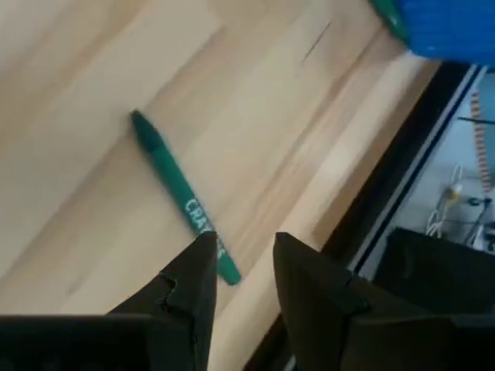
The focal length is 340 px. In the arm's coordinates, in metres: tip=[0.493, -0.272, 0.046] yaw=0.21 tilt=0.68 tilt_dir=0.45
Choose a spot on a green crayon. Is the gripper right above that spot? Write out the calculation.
Green crayon: at (184, 210)
Spot straight below the gripper: (192, 220)
Error right in the image ≈ -0.003 m
Error up in the image ≈ 0.004 m
Image right, in the arm's axes = (cos(yaw), sin(yaw)) = (cos(0.21), sin(0.21)) = (0.978, 0.208)
Image up, in the arm's axes = (-sin(yaw), cos(yaw)) = (-0.208, 0.978)
Move = error right · image right + error up · image up = -0.003 · (0.978, 0.208) + 0.004 · (-0.208, 0.978) = (-0.004, 0.003) m
Target = tip + move = (0.493, -0.272) + (-0.004, 0.003) = (0.489, -0.269) m
Length of the move = √((-0.004)² + 0.003²) = 0.005 m
Lined up (within 0.02 m)? 0.005 < 0.02, so yes
